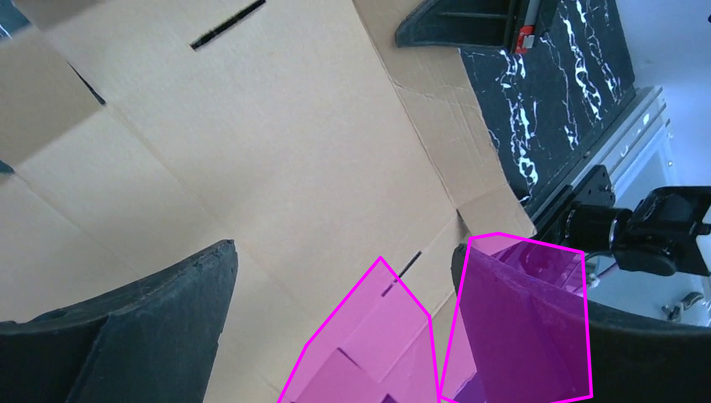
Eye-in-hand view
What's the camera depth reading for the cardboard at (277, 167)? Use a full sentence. From where the picture was taken, the cardboard at (277, 167) is about 11.3 in away.
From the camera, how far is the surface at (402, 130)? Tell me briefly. The surface at (402, 130) sits 13.4 in from the camera.
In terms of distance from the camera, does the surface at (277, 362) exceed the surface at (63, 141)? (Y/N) Y
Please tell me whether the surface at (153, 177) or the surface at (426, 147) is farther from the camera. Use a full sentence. Of the surface at (153, 177) and the surface at (426, 147), the one farther from the camera is the surface at (426, 147).
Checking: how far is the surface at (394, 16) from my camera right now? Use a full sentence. The range from the camera to the surface at (394, 16) is 12.1 in.
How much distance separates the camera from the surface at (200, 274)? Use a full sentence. The range from the camera to the surface at (200, 274) is 4.4 in.
